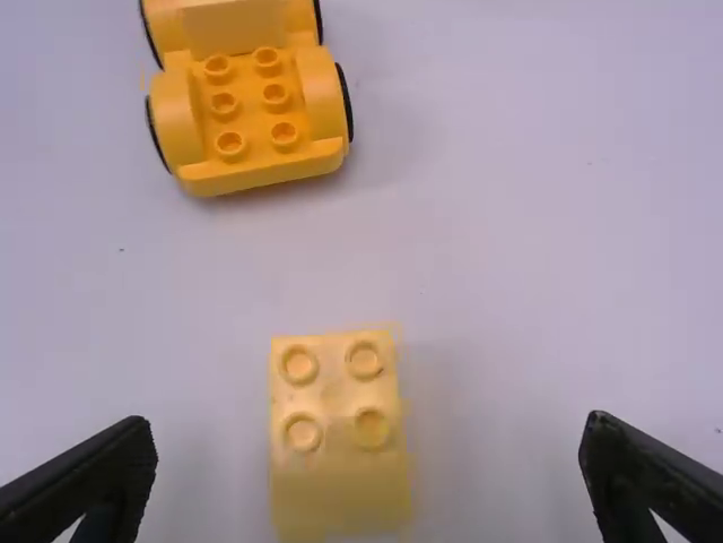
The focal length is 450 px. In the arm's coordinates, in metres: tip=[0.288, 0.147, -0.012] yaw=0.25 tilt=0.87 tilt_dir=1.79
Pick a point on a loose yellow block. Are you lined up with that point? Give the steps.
Loose yellow block: pixel (339, 453)
Going straight down, the gripper lands at: (365, 441)
Offset right in the image: about -0.006 m
Offset up in the image: about -0.003 m
Image right, in the arm's axes = (cos(yaw), sin(yaw)) = (cos(0.25), sin(0.25)) = (0.969, 0.247)
Image up, in the arm's axes = (-sin(yaw), cos(yaw)) = (-0.247, 0.969)
Move = offset right * image right + offset up * image up = -0.006 * (0.969, 0.247) + (-0.003) * (-0.247, 0.969) = (-0.005, -0.004) m
New position = tip + move = (0.288, 0.147) + (-0.005, -0.004) = (0.283, 0.143) m
Distance to move = sqrt((-0.005)^2 + (-0.004)^2) = 0.006 m
Lined up (within 0.02 m)? 0.006 < 0.02, so yes
